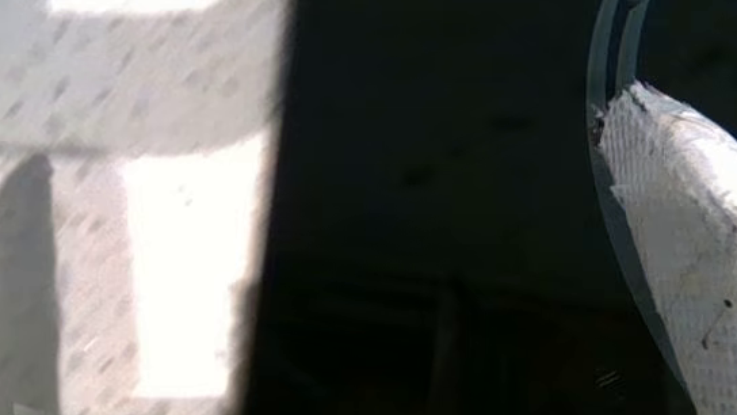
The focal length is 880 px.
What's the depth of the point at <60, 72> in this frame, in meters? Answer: 0.177 m from the camera.
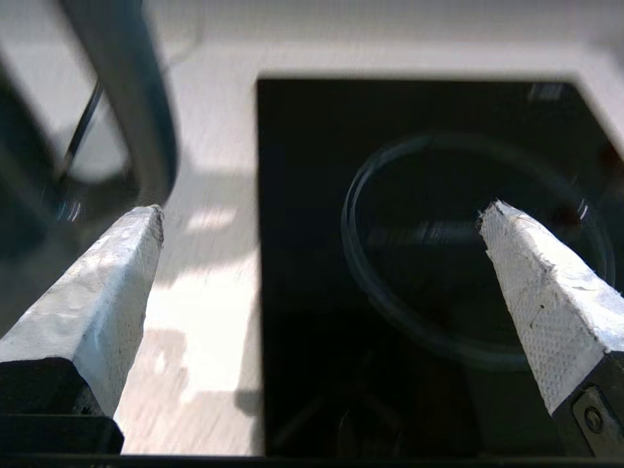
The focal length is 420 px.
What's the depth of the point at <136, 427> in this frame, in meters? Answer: 0.234 m from the camera.
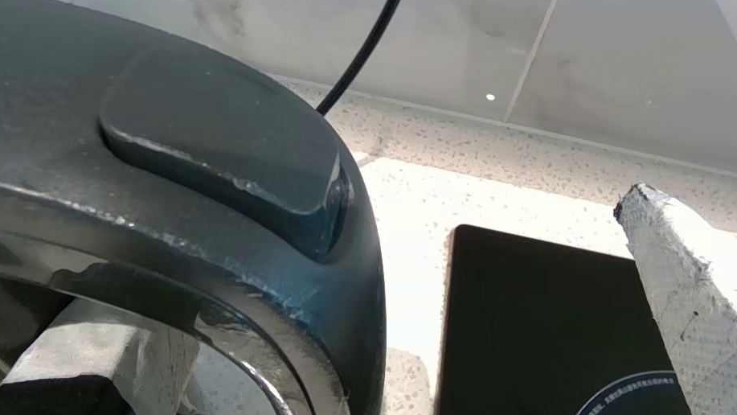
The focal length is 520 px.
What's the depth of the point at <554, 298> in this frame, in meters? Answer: 0.367 m from the camera.
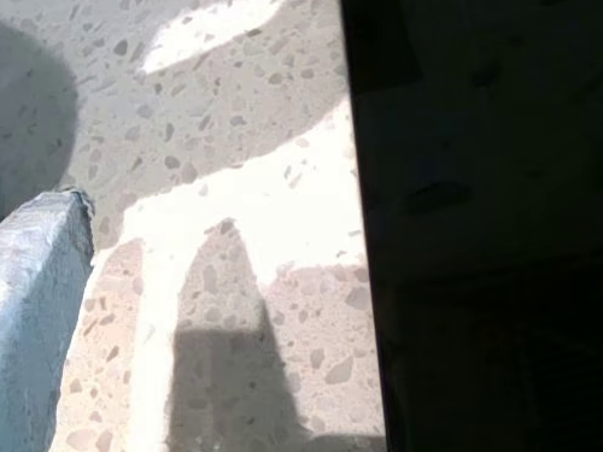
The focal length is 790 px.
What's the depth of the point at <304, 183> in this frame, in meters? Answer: 0.171 m from the camera.
